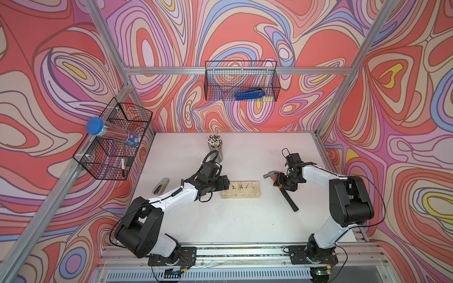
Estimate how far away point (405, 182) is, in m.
0.650
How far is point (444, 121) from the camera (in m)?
0.534
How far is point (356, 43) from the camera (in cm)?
83.4
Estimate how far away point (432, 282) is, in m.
0.576
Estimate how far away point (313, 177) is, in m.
0.637
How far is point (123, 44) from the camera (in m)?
0.825
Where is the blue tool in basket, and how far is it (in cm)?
(245, 94), 83.4 cm
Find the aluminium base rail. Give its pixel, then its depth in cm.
(213, 264), 73.5 cm
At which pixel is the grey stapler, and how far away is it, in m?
(159, 188), 0.934 m
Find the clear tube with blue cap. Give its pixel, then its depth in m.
(97, 125), 0.626 m
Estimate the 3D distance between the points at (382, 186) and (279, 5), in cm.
89.4
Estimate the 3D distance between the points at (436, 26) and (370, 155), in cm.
49.2
